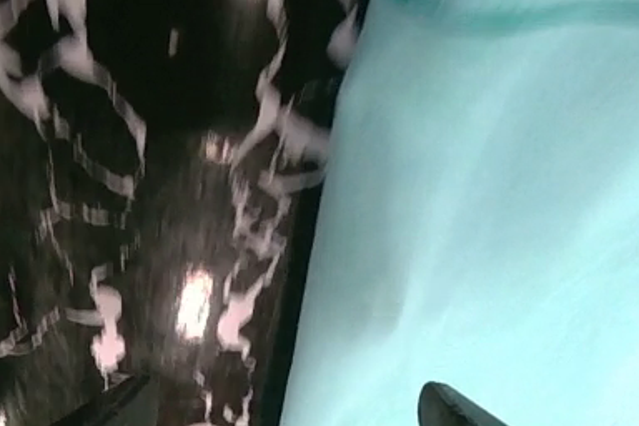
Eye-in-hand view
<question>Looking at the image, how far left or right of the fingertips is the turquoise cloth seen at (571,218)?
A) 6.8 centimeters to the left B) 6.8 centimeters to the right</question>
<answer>B</answer>
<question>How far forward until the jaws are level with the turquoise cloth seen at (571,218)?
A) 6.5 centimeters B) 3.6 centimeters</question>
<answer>B</answer>
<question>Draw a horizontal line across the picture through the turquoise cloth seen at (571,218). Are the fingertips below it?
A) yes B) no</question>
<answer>A</answer>
